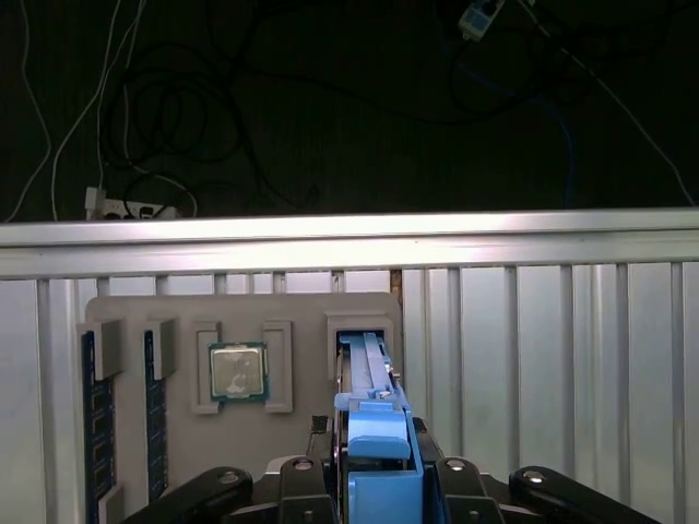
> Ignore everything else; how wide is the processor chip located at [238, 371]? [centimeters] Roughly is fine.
4 centimeters.
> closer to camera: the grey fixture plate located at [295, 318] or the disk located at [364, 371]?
The disk.
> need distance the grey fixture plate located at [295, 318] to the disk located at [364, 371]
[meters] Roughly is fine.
0.11 meters.
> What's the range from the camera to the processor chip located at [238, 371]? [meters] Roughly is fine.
0.27 meters.
